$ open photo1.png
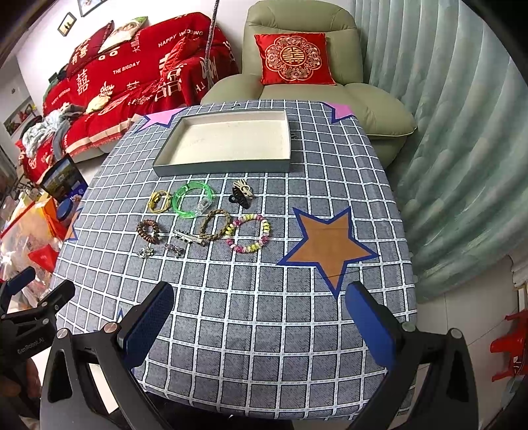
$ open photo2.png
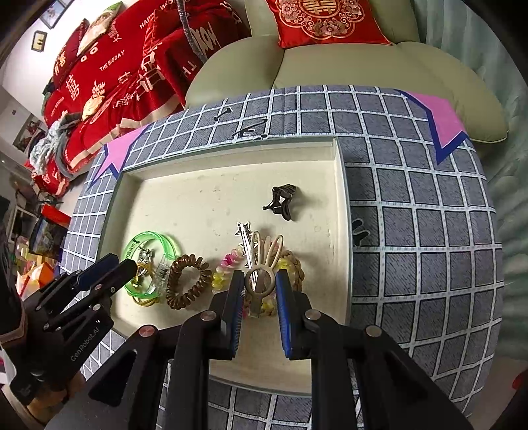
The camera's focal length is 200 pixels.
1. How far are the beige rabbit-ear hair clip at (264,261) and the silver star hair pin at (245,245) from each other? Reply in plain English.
The beige rabbit-ear hair clip at (264,261) and the silver star hair pin at (245,245) sit about 1.2 inches from each other.
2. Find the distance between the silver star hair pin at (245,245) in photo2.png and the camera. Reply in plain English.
Seen from the camera, the silver star hair pin at (245,245) in photo2.png lies at a depth of 6.5 inches.
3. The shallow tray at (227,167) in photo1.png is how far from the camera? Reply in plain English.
In camera coordinates, the shallow tray at (227,167) in photo1.png has a depth of 15.1 inches.
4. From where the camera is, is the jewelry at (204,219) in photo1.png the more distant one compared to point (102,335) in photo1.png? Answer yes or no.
Yes.
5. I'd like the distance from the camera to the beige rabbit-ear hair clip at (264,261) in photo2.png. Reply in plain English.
The z-distance from the camera to the beige rabbit-ear hair clip at (264,261) in photo2.png is 5.5 inches.
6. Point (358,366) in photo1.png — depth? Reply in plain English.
Along the camera's viewing axis, point (358,366) in photo1.png is 8.2 inches out.
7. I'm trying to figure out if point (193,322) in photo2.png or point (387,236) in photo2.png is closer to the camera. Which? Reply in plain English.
Out of point (193,322) in photo2.png and point (387,236) in photo2.png, closest to the camera is point (193,322) in photo2.png.
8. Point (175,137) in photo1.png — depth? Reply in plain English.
The z-distance from the camera to point (175,137) in photo1.png is 18.4 inches.
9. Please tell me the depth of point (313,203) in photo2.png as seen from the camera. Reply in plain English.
By my estimate, point (313,203) in photo2.png is 7.2 inches from the camera.
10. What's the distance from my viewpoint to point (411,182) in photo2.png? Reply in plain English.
Along the camera's viewing axis, point (411,182) in photo2.png is 6.4 inches out.
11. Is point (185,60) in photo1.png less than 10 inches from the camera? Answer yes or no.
No.
